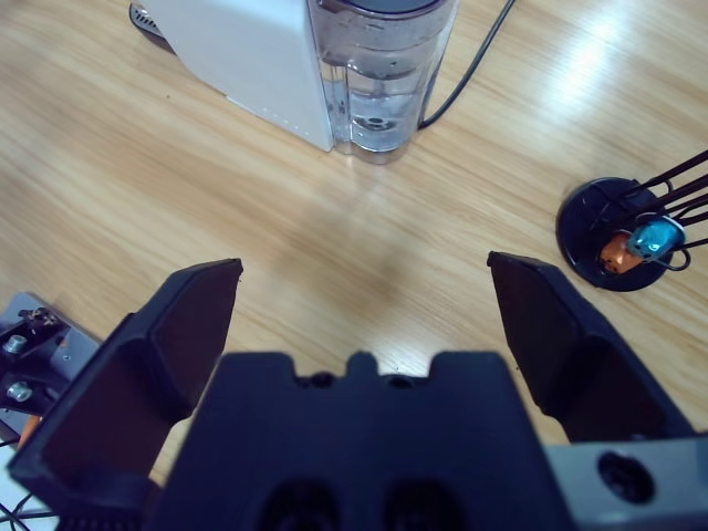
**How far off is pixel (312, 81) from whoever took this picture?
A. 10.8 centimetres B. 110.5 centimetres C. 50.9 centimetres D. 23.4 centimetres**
D.

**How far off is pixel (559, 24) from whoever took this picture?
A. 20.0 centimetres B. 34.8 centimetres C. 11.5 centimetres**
B.

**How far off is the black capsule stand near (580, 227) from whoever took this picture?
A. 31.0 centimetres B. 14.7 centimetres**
A.

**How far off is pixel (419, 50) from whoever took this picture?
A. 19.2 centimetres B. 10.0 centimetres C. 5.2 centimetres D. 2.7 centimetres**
A.

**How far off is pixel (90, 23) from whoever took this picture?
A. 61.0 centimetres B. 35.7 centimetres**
B.

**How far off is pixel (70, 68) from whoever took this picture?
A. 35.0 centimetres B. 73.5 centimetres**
A.

